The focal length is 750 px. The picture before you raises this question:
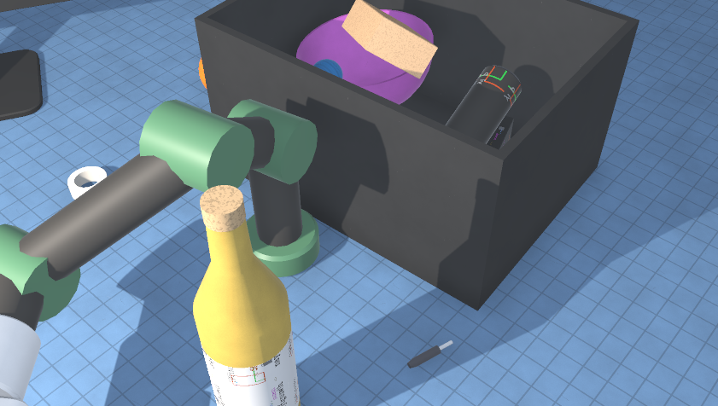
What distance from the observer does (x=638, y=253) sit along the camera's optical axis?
88.6 cm

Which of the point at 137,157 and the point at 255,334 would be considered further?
the point at 137,157

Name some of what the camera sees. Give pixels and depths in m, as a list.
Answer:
- box [388,38]: 0.848 m
- can [486,103]: 0.881 m
- plug [427,355]: 0.776 m
- bottle [242,314]: 0.569 m

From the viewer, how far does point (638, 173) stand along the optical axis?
38.82 inches

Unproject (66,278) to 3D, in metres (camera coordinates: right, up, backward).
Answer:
(-0.273, -0.070, -0.701)

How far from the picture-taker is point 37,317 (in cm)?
66.9

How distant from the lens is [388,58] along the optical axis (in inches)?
33.77

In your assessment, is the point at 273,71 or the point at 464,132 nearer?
the point at 273,71

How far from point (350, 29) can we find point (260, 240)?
0.28 metres

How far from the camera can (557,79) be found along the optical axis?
94.4 cm

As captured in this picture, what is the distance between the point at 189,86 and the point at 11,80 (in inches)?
10.50

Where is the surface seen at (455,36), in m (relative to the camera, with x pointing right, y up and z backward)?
(0.129, 0.223, -1.008)

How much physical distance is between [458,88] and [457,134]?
373 millimetres

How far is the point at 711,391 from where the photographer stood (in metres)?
0.75

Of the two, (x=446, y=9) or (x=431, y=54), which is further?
(x=446, y=9)

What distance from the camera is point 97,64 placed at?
3.852 ft

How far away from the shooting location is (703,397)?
0.75 metres

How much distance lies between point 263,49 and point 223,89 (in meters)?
0.11
